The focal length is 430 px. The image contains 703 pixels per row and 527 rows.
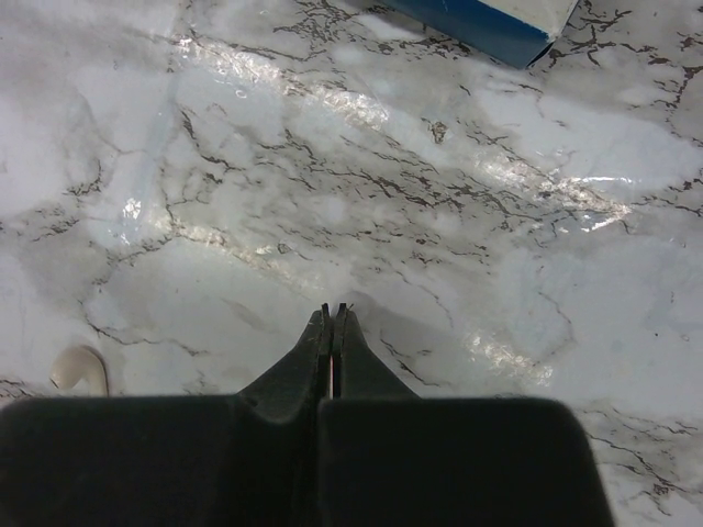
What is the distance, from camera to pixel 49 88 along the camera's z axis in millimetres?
164

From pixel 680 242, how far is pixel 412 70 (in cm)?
10.8

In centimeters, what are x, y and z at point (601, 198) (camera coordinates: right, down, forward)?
(8.4, -2.3, 14.5)

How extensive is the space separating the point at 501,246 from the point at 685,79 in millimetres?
76

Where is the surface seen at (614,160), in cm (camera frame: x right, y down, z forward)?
(8.6, -3.5, 14.2)

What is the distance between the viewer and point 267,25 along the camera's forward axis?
0.148m

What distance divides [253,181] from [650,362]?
0.159 meters

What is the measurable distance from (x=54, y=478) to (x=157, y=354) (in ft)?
0.539

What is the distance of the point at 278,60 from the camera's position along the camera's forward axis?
5.90 inches

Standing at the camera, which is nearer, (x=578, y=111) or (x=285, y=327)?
(x=578, y=111)

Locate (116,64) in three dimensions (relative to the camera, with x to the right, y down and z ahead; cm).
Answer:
(-8.8, -7.5, 15.8)

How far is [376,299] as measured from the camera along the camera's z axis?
0.163 metres

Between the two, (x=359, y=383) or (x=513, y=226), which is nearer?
(x=359, y=383)

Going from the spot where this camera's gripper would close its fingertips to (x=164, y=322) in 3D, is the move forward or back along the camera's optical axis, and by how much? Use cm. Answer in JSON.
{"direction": "forward", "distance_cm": 2.9}

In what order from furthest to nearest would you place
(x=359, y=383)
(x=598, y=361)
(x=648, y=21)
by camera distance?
(x=598, y=361)
(x=648, y=21)
(x=359, y=383)

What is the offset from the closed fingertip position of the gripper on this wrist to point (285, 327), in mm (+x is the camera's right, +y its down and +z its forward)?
(-21, 5, 22)

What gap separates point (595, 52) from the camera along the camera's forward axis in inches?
5.36

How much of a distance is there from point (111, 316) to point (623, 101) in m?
0.208

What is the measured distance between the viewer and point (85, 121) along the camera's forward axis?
0.539 ft

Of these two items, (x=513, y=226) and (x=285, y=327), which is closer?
(x=513, y=226)

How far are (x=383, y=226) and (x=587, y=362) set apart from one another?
9.0cm

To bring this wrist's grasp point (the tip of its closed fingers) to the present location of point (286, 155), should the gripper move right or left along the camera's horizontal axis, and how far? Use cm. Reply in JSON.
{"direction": "left", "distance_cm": 1.9}

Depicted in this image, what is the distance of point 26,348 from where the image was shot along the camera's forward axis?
190mm

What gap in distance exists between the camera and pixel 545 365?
0.159 meters

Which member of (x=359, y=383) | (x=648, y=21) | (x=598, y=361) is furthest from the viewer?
(x=598, y=361)

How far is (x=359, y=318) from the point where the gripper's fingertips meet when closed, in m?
0.018

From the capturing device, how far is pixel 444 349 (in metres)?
0.164
